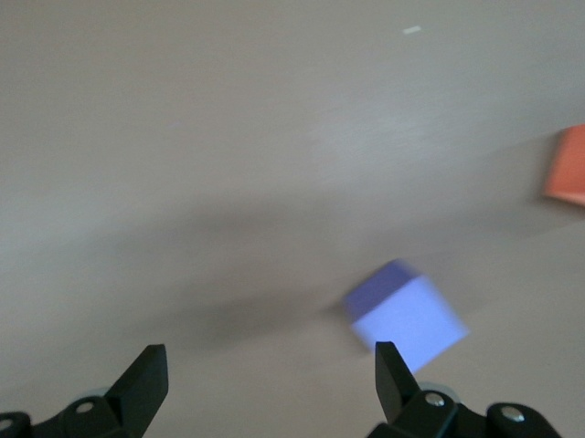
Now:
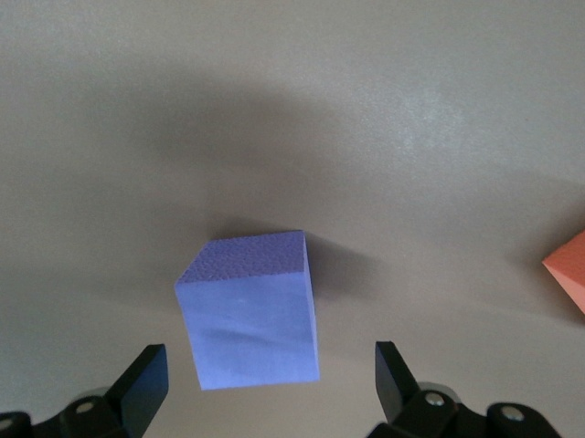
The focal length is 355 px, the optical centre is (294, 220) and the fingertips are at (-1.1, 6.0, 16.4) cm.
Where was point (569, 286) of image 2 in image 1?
[577, 199]
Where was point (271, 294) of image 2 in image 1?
[407, 300]
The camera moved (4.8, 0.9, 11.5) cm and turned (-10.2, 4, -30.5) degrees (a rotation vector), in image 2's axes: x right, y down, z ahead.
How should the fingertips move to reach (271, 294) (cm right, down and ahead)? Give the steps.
Same point in image 1: (407, 300)
Lens distortion: small
With the camera's turn undone = (407, 300) rotated by (10.2, -4, 30.5) degrees = (341, 275)
Disparity in x = 341 - 271 = 70 px
Pixels from centre = 341 - 294 = 47 px
Depth = (focal length * move right - pixels from centre * move ahead) / disparity = (355 * 4.8 - 47 * 11.5) / 70 = (1704 - 540.5) / 70 = 1163.5 / 70 = 16.6 cm
Right of the camera = (x - centre x) * depth / focal length = (271 - 294) * 16.6 / 355 = -1.1 cm
Down from the camera = (y - centre y) * depth / focal length = (294 - 220) * 16.6 / 355 = 3.5 cm
From the fingertips = (right, down, depth) - fingertips = (-1.1, 3.5, 16.6) - (-1.1, 6.0, 16.4) = (0.0, -2.5, 0.2) cm
Would closing now pinch that exact spot? no
